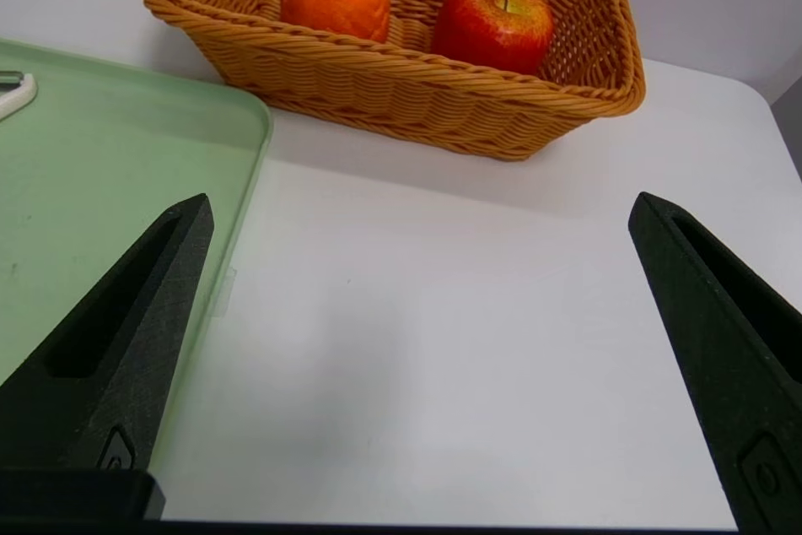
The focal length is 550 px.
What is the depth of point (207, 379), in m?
0.268
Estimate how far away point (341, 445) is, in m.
0.260
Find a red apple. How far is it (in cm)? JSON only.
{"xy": [492, 23], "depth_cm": 33.9}
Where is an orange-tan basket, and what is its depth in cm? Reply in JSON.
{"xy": [403, 93], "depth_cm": 32.6}
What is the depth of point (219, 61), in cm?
33.4
